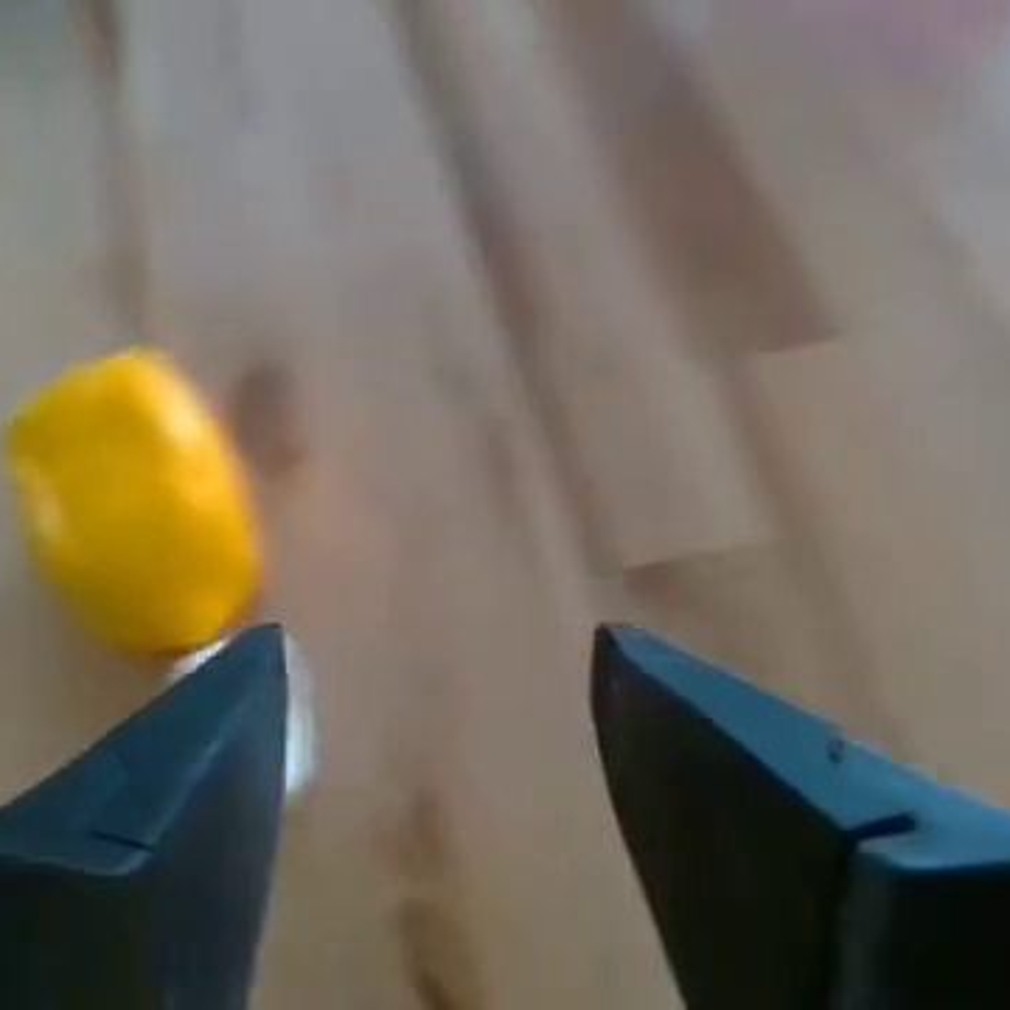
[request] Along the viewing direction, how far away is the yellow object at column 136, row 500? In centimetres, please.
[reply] 16.9 cm
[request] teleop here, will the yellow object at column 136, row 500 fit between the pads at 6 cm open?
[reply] Yes
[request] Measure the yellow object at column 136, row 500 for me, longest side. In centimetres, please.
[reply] 6.2 cm
